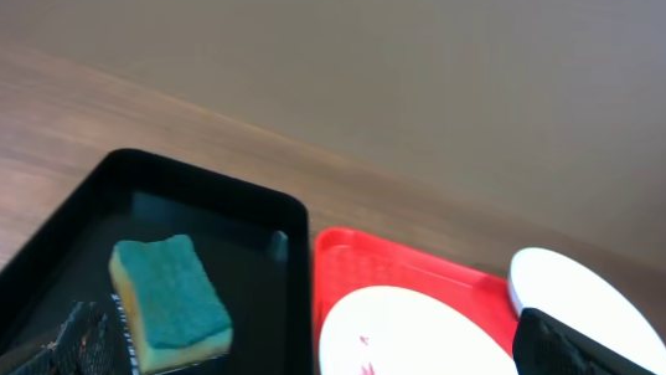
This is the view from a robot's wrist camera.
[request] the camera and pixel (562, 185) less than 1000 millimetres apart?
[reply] Yep.
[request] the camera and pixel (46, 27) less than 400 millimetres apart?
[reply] Nope.
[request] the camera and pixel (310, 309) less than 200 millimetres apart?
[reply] Nope.
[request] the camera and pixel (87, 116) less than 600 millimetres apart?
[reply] Yep.
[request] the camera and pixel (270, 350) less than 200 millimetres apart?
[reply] Nope.
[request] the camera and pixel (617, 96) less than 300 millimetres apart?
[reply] Nope.
